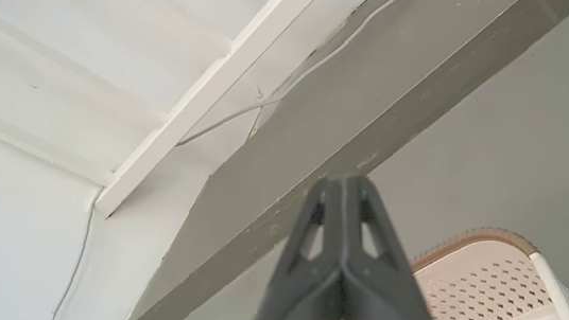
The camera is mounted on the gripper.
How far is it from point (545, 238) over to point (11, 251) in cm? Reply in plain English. A string stretched from point (545, 238) to point (11, 251) would measure 92.6 cm.
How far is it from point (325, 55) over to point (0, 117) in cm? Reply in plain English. A string stretched from point (325, 55) to point (0, 117) would measure 60.5 cm.
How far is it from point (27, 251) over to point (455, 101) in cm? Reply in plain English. A string stretched from point (27, 251) to point (455, 101) would measure 83.2 cm.
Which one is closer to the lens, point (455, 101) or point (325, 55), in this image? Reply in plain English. The nearer to the camera, of point (455, 101) and point (325, 55), is point (455, 101).
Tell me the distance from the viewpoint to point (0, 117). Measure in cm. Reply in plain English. Along the camera's viewing axis, point (0, 117) is 96.3 cm out.
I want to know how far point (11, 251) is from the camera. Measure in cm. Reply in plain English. Measured from the camera, point (11, 251) is 101.2 cm away.
